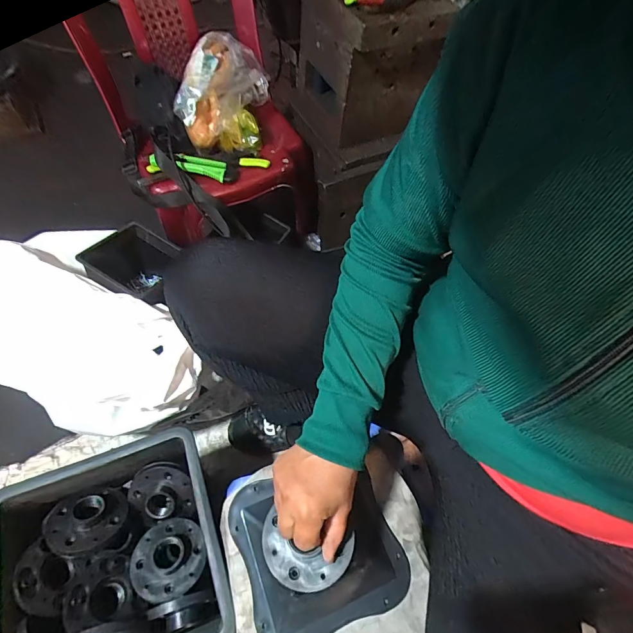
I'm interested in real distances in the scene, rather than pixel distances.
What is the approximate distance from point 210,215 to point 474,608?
635mm

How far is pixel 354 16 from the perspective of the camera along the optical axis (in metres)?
0.565

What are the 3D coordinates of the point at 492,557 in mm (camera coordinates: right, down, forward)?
(174, 237, 371)

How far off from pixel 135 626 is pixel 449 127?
58.5 centimetres

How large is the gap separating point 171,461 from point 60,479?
13.6 cm

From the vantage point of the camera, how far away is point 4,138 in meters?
1.160

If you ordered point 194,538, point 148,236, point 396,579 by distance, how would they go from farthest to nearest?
point 148,236 → point 194,538 → point 396,579

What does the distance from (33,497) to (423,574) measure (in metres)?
0.512

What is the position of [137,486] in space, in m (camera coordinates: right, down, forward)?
(-0.257, 0.244, 0.540)

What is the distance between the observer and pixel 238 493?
47.9 centimetres

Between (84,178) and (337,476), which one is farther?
(84,178)

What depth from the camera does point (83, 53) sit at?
0.671 meters

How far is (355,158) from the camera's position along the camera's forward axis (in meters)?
0.707

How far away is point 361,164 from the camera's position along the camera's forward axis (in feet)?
2.317

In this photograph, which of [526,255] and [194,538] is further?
[194,538]

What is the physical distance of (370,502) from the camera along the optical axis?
0.485 metres

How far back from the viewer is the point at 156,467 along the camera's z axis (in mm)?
543

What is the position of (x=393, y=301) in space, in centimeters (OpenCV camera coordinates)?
(8.0, -1.6, 39.0)

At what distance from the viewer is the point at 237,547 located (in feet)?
1.487

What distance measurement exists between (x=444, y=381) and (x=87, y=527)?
496mm

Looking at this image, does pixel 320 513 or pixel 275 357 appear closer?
pixel 320 513

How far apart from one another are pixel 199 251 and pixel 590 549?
1.651 ft

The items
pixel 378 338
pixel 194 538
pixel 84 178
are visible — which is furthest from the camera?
pixel 84 178
